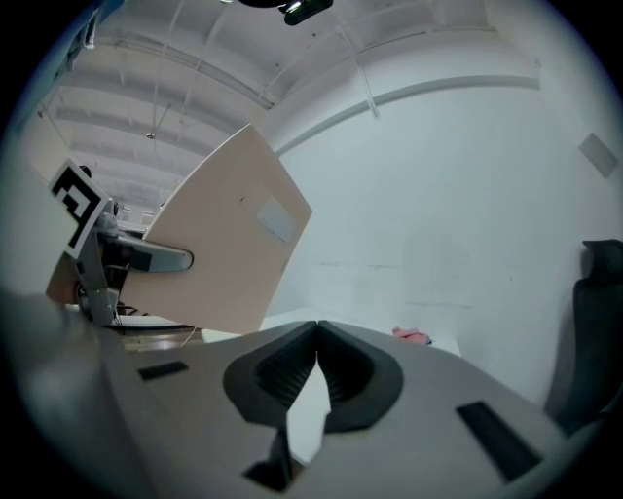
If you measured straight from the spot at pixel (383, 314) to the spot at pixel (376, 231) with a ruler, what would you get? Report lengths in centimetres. About 39.5 centimetres apart.
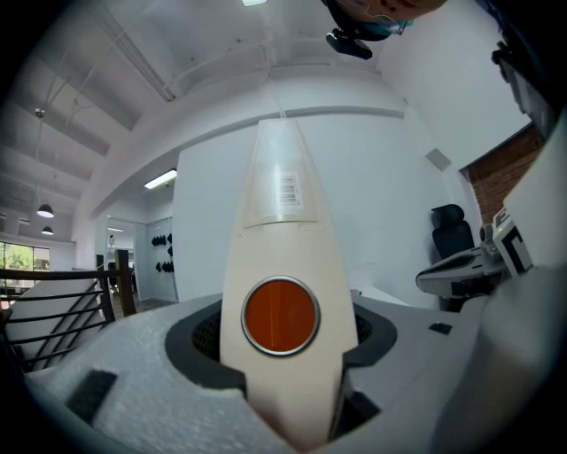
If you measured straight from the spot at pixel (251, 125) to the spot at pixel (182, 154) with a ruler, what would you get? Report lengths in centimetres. About 71.8 centimetres apart.
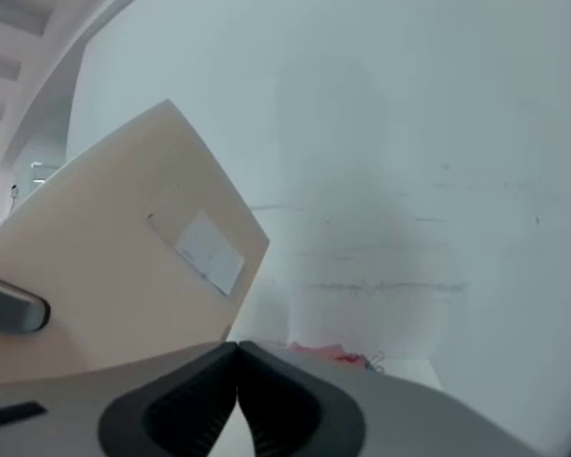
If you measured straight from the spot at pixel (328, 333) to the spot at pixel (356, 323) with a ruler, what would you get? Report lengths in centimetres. About 5.9 centimetres apart.
